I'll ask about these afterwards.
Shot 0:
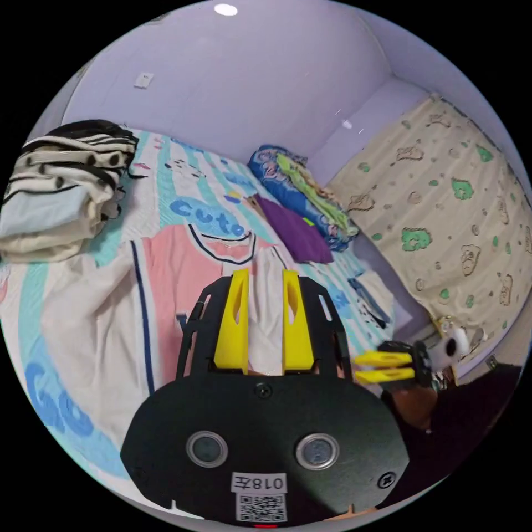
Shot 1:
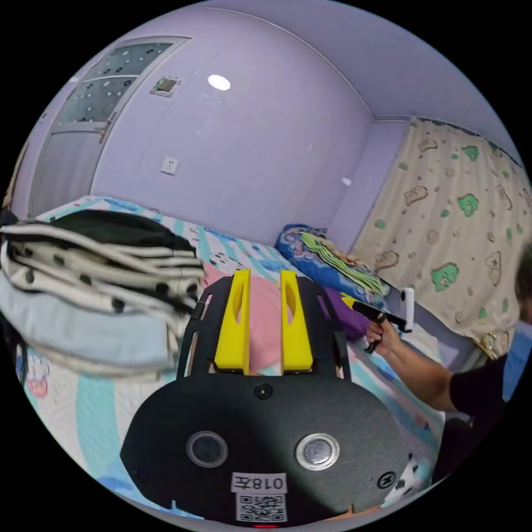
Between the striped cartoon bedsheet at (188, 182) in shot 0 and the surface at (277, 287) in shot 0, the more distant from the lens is the striped cartoon bedsheet at (188, 182) in shot 0.
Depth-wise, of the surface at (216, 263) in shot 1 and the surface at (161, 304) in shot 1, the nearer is the surface at (161, 304) in shot 1.
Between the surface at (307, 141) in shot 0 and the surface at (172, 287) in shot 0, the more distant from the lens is the surface at (307, 141) in shot 0.
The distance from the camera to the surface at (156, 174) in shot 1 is 90.8 centimetres.
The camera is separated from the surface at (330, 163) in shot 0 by 152.0 centimetres.
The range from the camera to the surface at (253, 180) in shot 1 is 130.9 centimetres.
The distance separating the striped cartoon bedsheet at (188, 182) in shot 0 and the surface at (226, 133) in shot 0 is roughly 96.5 centimetres.
